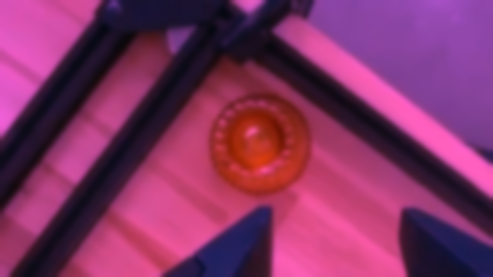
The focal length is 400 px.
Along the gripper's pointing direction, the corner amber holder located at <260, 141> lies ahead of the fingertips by 15.9 cm.
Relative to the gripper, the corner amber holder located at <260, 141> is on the left.
